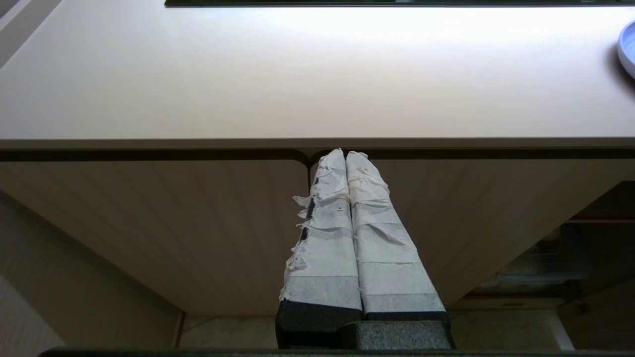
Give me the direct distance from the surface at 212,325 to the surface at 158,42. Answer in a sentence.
distance from the surface at 212,325 to the surface at 158,42 is roughly 37.5 in
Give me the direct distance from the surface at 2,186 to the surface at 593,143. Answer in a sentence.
distance from the surface at 2,186 to the surface at 593,143 is roughly 28.4 in
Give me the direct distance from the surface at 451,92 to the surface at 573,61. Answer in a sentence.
distance from the surface at 451,92 to the surface at 573,61 is roughly 7.5 in
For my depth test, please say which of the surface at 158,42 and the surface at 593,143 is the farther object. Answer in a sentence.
Of the surface at 158,42 and the surface at 593,143, the one farther from the camera is the surface at 158,42.
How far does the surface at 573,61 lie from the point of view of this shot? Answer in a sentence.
The distance between the lens and the surface at 573,61 is 16.8 in.
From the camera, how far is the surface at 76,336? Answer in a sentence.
The estimated depth of the surface at 76,336 from the camera is 24.7 in.
